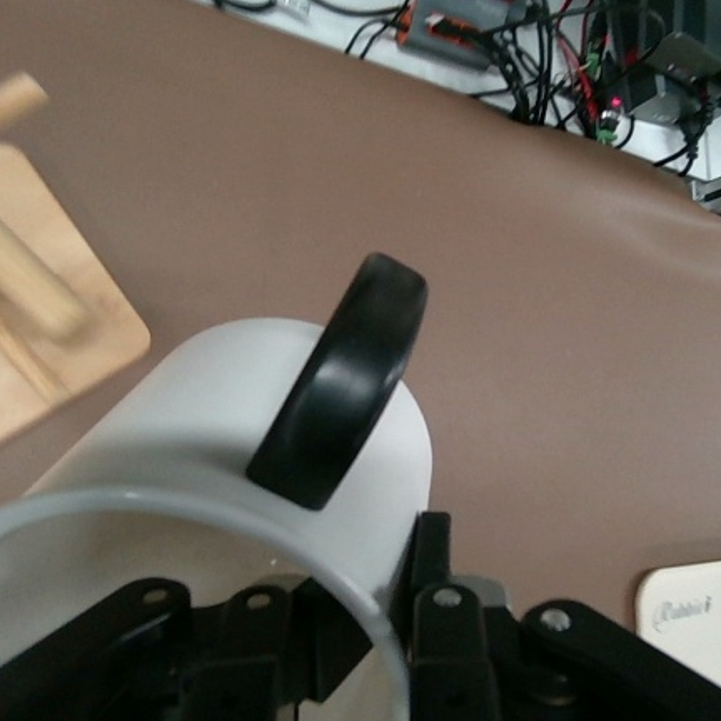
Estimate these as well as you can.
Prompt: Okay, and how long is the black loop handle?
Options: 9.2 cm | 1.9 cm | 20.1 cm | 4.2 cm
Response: 4.2 cm

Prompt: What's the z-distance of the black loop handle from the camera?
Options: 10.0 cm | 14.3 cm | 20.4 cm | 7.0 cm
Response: 10.0 cm

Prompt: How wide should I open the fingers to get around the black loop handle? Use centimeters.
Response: 1.4 cm

